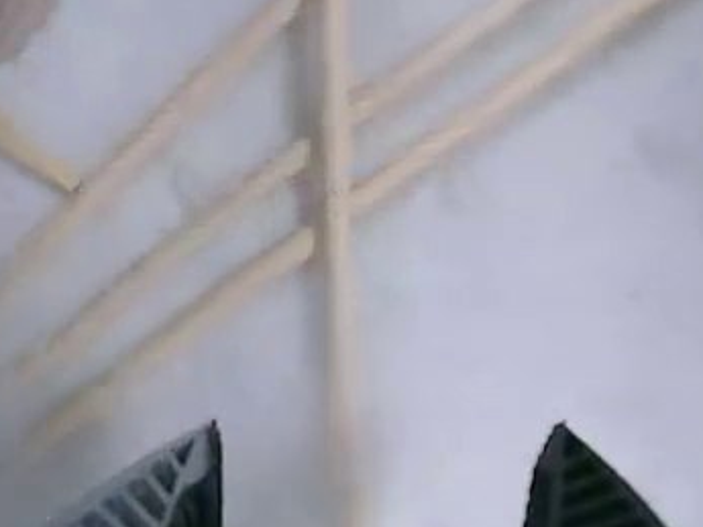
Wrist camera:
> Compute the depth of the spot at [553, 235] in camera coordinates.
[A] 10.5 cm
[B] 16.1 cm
B
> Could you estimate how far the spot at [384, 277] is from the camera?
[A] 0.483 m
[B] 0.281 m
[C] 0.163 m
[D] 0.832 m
C
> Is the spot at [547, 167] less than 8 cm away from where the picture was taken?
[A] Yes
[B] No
B
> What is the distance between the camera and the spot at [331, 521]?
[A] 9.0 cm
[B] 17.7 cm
B
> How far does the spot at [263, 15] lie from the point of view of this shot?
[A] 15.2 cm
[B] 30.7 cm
A
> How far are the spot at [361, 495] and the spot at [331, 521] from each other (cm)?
0.8 cm
